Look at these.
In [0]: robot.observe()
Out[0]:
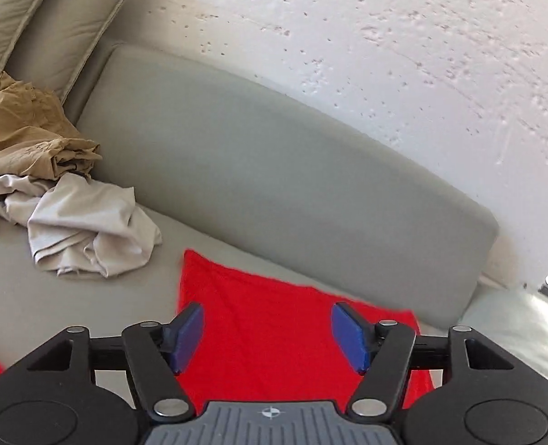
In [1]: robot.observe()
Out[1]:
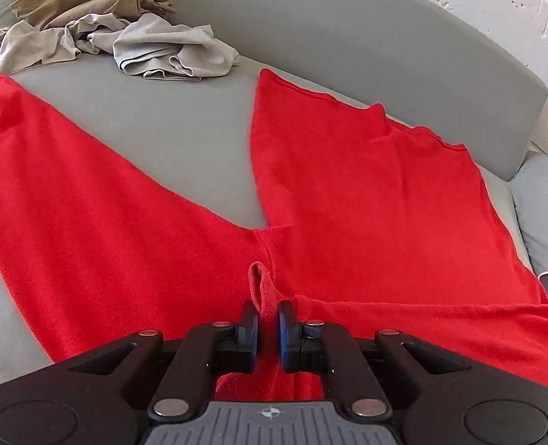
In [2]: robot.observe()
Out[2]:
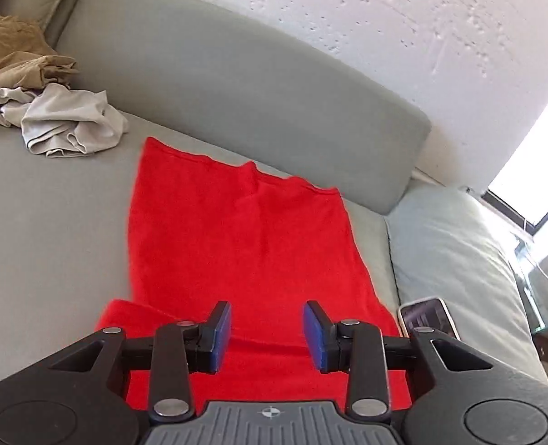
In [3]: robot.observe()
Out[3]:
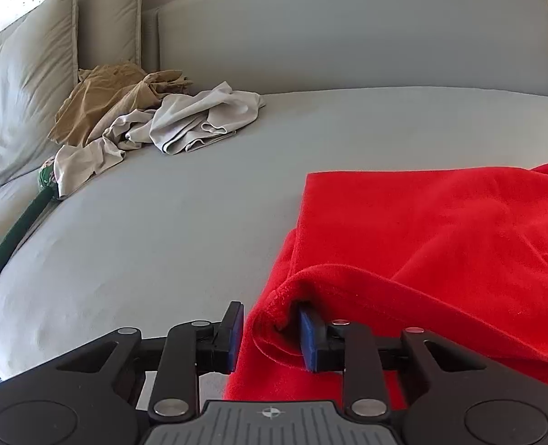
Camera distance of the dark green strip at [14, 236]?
Maybe 38.2 cm.
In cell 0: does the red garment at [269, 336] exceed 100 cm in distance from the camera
No
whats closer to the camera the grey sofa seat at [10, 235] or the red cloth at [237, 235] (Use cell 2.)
Pretty sure it's the grey sofa seat.
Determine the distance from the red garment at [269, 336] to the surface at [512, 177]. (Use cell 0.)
Best guess: 64.9 cm.
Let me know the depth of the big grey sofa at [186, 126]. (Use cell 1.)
Maybe 32.2 cm.
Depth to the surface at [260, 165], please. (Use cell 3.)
39.3 cm, roughly.
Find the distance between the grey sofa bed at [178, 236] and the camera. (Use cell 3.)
It's roughly 30.2 cm from the lens.
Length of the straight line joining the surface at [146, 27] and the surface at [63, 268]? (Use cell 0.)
About 56.7 cm apart.
